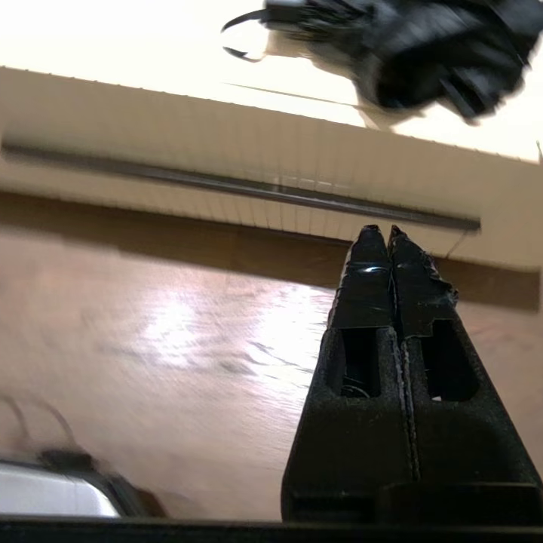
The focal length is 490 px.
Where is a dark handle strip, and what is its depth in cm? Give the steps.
Position in the image: (18, 151)
Opposite edges: (0, 149), (480, 226)
Apparent size = √((480 − 0)² + (226 − 149)²) = 486 px
Physical size ≈ 58.6 cm
Depth = focal length × physical size ÷ apparent size = 490 × 58.6 ÷ 486 = 59.1 cm
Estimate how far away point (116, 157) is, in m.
0.58
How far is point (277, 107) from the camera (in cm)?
44.3
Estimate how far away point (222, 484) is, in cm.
74.4
